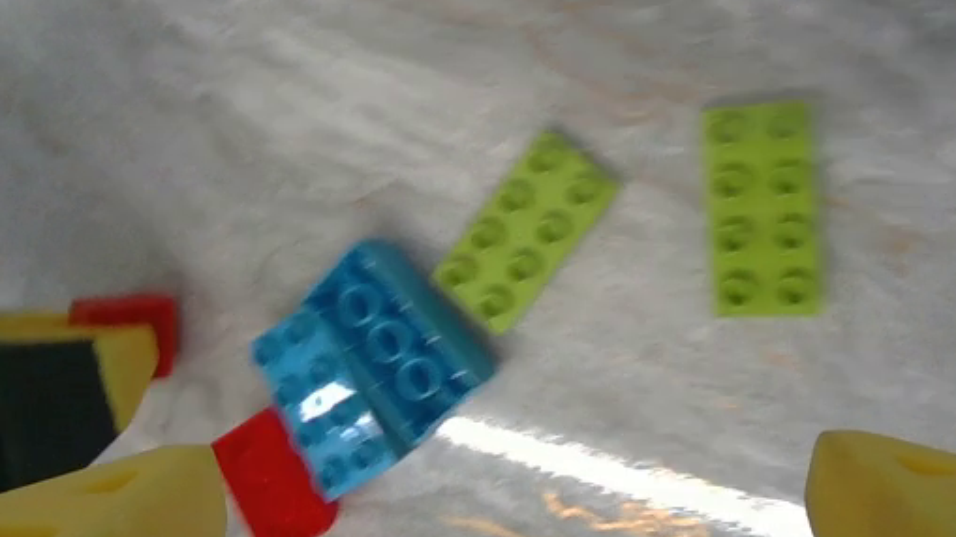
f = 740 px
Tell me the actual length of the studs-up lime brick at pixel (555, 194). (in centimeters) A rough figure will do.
approx. 7 centimeters
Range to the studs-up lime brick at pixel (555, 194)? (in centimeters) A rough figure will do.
approx. 24 centimeters
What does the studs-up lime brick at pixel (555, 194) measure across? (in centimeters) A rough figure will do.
approx. 3 centimeters
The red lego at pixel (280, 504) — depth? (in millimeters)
approx. 260 millimeters
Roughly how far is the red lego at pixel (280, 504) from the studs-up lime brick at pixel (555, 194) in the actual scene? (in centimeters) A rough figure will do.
approx. 15 centimeters
